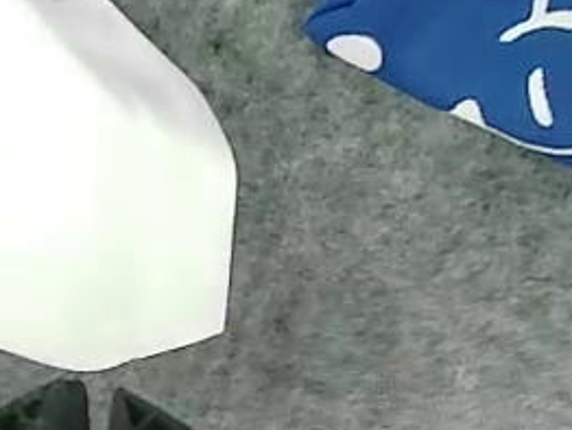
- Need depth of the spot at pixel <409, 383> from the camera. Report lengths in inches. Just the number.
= 8.9
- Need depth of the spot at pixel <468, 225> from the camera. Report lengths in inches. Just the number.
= 8.3
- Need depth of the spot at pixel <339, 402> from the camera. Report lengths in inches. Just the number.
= 9.0
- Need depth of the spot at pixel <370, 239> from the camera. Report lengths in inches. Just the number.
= 8.2
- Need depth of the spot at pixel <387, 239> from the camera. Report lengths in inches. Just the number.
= 8.3
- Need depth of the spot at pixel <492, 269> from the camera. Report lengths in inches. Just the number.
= 8.5
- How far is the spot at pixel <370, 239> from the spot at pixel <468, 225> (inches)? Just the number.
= 0.8
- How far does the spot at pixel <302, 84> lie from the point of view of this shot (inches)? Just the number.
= 7.6
